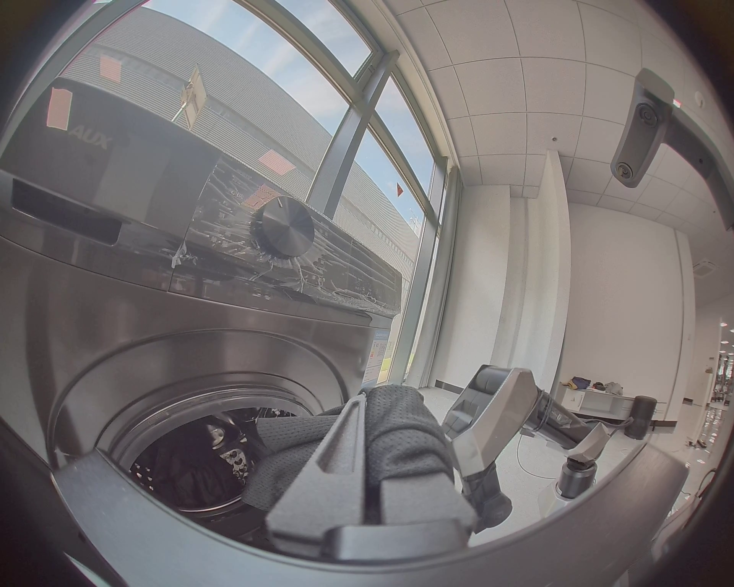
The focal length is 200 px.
Query: Please compute the straight-line distance between pixel column 369, row 238 and pixel column 224, row 257. Report lengths in metres. Answer in JSON.
Result: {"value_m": 1.25}
Query: Judge whether pixel column 296, row 131 lies more than 0.5 meters away from the camera. Answer in JSON.
Result: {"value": true}
Query: Which is farther out, pixel column 224, row 257 or pixel column 408, row 216? Answer in JSON.
Result: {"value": "pixel column 408, row 216"}
Query: Depth reading at pixel column 369, row 238, in metres? Answer in JSON.
Result: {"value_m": 1.33}
Query: How far off is pixel column 503, row 218 from pixel column 361, row 187, in metres? Answer in JSON.
Result: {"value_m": 2.10}
